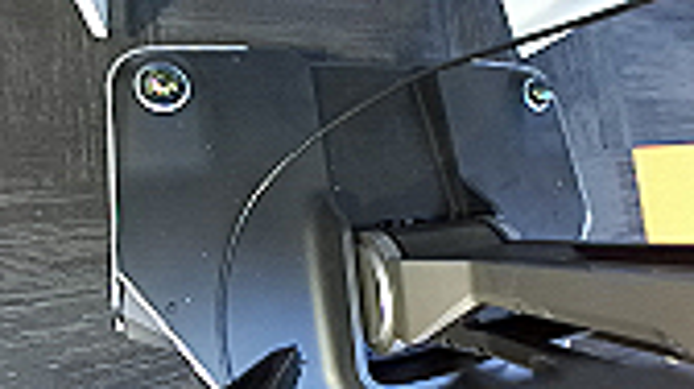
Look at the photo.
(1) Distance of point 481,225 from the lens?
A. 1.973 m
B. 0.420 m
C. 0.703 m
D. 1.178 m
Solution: B.
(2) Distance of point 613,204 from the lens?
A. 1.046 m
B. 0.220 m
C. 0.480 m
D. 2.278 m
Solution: A.
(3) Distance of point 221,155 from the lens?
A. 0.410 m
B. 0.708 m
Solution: A.
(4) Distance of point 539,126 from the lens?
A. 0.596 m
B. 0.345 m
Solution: A.
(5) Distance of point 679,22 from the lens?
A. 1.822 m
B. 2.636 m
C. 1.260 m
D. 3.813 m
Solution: C.
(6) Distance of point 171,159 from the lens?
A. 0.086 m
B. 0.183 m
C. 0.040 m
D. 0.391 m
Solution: D.
